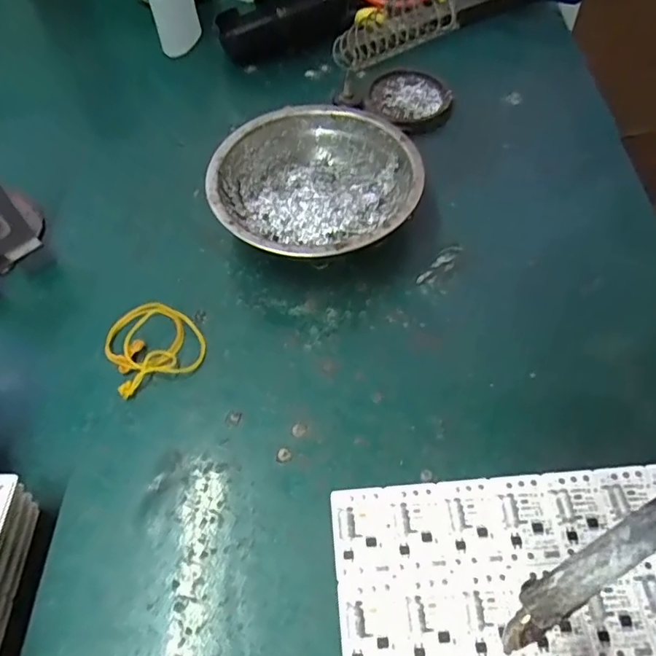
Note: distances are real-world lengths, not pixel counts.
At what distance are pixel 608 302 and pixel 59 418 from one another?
1.036 ft

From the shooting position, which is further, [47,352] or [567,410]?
[47,352]

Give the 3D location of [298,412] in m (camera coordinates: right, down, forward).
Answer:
(-0.016, 0.045, 0.286)

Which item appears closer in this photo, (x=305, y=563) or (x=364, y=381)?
(x=305, y=563)

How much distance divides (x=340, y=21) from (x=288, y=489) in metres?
0.39

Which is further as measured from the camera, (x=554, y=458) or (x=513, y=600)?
(x=554, y=458)

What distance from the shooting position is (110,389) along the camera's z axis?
293 millimetres

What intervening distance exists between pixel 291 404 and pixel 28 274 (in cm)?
19.4

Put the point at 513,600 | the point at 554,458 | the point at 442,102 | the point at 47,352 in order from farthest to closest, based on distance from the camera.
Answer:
the point at 442,102 → the point at 47,352 → the point at 554,458 → the point at 513,600

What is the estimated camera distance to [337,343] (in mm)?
309

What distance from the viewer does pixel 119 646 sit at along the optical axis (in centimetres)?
23.0

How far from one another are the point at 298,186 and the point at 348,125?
0.05 meters

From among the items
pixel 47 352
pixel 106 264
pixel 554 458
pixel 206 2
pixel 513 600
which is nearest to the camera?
pixel 513 600

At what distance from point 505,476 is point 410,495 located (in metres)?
0.05

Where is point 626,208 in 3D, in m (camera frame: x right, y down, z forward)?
(0.200, -0.080, 0.364)

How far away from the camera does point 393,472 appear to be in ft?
0.88

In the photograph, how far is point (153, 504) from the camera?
26.3 centimetres

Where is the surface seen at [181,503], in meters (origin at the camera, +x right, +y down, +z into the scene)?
(-0.071, 0.085, 0.263)

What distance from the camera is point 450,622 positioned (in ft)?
0.76

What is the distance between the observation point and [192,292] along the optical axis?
0.33m

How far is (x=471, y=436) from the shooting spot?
27.7 centimetres

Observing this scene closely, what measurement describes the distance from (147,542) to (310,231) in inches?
7.61

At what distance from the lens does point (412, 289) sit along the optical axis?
0.33m
